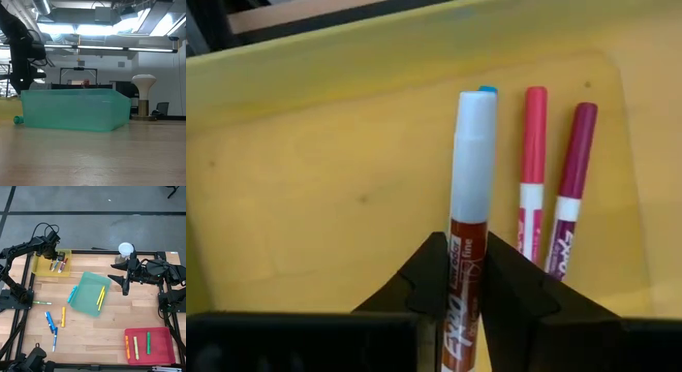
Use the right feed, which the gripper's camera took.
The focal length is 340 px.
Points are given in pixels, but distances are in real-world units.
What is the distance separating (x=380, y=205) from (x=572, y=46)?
0.434 ft

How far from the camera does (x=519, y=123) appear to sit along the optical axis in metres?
0.180

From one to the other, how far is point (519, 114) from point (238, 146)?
0.149 m

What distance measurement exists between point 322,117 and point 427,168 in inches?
2.39

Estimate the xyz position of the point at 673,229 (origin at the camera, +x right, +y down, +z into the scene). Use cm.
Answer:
(13.3, 2.4, 18.8)

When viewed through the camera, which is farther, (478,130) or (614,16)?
(614,16)

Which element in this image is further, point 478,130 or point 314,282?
point 314,282

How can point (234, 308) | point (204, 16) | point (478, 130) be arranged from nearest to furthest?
point (478, 130) → point (204, 16) → point (234, 308)

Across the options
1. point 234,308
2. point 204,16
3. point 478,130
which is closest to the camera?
point 478,130

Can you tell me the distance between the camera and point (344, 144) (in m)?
0.174

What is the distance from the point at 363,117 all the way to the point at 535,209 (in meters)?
0.102

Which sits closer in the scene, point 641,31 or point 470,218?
point 470,218

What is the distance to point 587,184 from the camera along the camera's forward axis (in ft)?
0.603

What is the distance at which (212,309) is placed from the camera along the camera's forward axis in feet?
0.552

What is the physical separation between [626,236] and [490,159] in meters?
0.138

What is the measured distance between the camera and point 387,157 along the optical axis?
0.176m

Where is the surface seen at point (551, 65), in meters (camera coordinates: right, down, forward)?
(0.062, -0.064, 0.180)

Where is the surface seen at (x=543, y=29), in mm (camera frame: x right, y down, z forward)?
(55, -78, 168)

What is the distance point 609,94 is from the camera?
0.182 meters

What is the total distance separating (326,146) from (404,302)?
0.426 ft

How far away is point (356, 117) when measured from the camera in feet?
0.569

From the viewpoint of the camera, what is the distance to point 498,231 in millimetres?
182

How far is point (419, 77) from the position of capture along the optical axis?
0.174 metres
